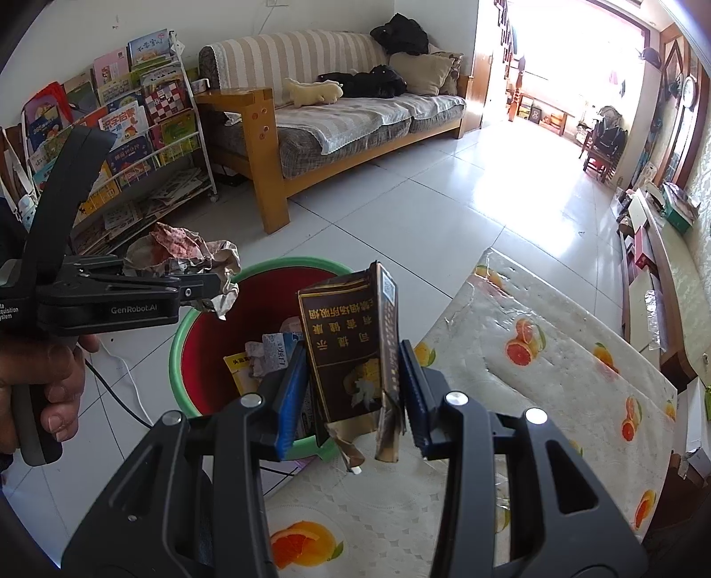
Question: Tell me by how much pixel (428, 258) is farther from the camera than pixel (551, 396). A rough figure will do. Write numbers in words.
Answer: seventy-eight centimetres

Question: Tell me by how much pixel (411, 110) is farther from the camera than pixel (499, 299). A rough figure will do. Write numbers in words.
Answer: ninety-six centimetres

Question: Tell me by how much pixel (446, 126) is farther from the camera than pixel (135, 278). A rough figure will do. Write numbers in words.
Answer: one hundred sixty-one centimetres

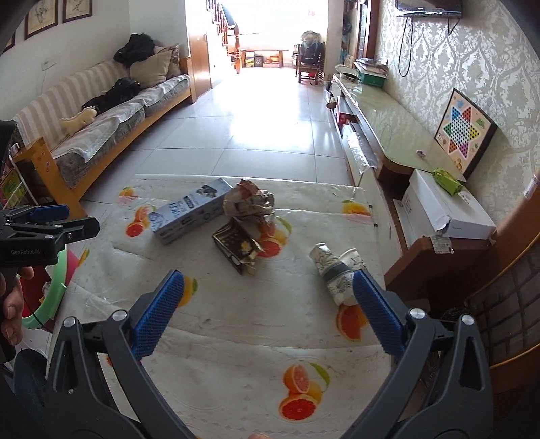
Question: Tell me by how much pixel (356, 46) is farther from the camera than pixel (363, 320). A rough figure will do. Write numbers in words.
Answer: one hundred forty-one centimetres

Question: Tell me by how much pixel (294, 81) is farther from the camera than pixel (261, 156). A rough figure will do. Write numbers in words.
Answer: one hundred fifty-two centimetres

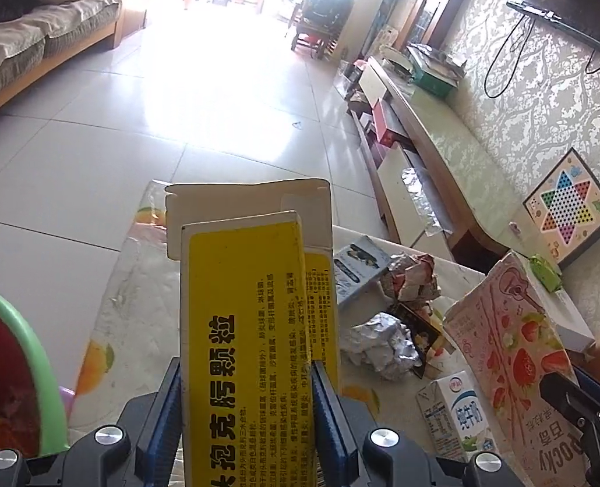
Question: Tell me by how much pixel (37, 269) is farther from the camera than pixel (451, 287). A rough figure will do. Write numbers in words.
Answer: twenty-one centimetres

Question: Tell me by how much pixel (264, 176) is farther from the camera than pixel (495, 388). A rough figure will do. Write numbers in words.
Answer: one hundred eleven centimetres

